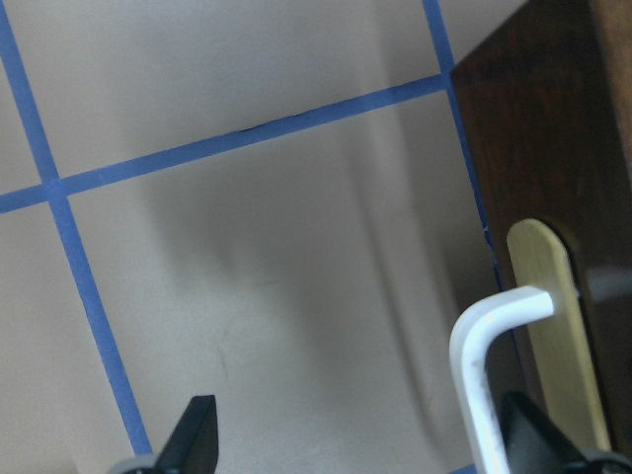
> How far does the camera sit from pixel (x=520, y=451)? Use inches.
5.0in
> Range to the pale bent handle located at (x=479, y=365)? Use inches.
7.0in
> Estimate the camera's range to pixel (x=474, y=211). Use inches.
11.5in
> What's the as-the-crow-flies distance from pixel (x=474, y=211) to the pale bent handle located at (x=479, y=365)? Use inches.
5.4in
> From the camera, how far is pixel (x=519, y=263)? Use inches.
7.8in
